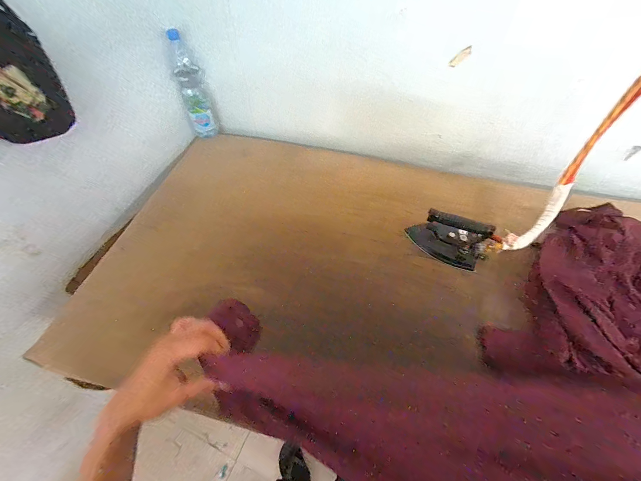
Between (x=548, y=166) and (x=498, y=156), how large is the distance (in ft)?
0.456

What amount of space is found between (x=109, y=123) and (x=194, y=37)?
348mm

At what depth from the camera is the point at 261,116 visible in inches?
43.02

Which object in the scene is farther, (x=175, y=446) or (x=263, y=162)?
(x=175, y=446)

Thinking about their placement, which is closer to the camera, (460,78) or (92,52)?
(92,52)

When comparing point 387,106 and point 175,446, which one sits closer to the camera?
point 387,106

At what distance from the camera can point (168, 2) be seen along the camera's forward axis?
70.5cm

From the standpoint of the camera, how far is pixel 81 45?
0.576 meters

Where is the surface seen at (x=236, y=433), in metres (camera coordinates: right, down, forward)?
(-0.359, 0.825, 1.152)

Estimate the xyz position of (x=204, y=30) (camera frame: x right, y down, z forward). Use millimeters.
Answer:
(-338, -609, 782)

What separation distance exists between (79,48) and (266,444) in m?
1.427

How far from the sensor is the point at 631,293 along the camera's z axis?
0.588 metres

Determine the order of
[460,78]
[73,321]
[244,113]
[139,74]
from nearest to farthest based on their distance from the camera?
[73,321]
[139,74]
[460,78]
[244,113]

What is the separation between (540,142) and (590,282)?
44.6 cm

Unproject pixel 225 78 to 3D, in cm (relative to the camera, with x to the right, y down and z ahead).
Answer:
(-32.5, -55.3, 92.1)

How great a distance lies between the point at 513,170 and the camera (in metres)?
0.889

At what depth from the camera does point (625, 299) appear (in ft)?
1.913

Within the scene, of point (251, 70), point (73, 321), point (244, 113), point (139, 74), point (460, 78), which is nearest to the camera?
point (73, 321)

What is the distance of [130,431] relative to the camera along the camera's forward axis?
299 mm

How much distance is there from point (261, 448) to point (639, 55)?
1.728 m

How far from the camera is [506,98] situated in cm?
81.3

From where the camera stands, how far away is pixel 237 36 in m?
0.830

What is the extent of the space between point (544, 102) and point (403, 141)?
15.78 inches
